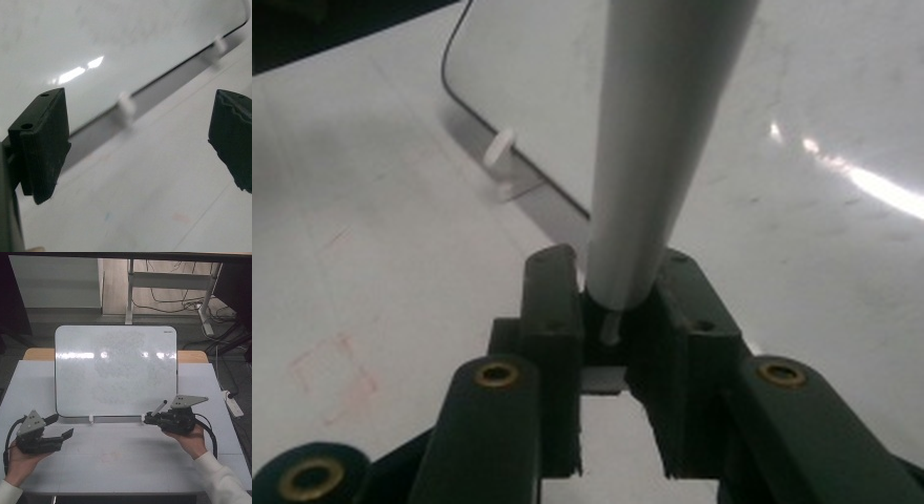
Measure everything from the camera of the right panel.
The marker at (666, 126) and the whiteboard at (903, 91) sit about 14 centimeters from each other.
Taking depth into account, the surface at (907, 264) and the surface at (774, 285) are 4 centimeters apart.
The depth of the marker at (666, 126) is 5 centimeters.
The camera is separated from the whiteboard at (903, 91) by 16 centimeters.
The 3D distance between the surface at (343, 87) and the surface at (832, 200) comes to 40 centimeters.
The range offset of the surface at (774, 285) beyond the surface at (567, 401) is 9 centimeters.
